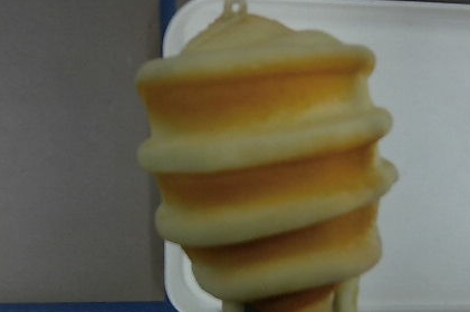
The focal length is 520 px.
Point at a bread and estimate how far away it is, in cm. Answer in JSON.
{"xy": [260, 150], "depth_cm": 11.6}
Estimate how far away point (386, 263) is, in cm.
36.6
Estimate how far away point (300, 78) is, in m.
0.12
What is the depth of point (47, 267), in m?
0.35
